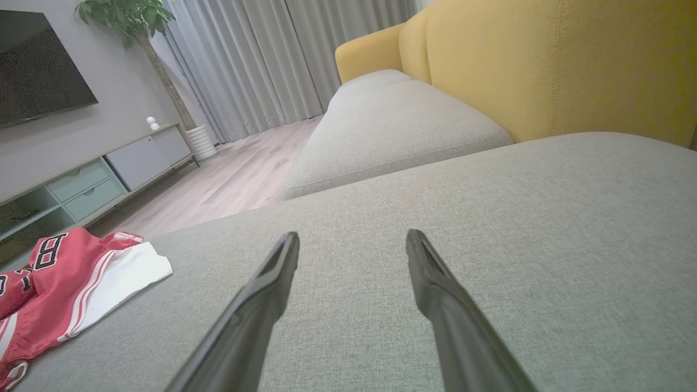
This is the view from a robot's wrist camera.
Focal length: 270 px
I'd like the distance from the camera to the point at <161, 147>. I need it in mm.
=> 2485 mm.
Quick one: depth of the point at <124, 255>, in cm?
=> 40.1 cm.
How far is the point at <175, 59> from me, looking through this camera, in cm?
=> 325.0 cm.
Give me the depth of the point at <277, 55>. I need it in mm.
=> 3303 mm.
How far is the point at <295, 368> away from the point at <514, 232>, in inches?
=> 8.6 in.
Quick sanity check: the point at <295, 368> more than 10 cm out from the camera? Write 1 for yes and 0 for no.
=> 1
